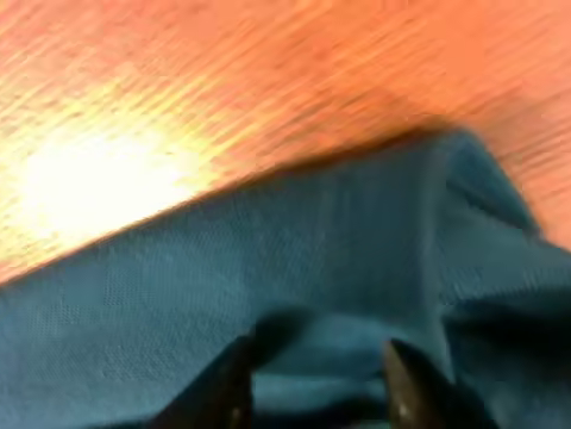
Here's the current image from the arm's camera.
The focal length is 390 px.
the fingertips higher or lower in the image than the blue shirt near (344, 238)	Lower
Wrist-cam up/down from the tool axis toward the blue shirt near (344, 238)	Up
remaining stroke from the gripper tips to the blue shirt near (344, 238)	0.7 centimeters
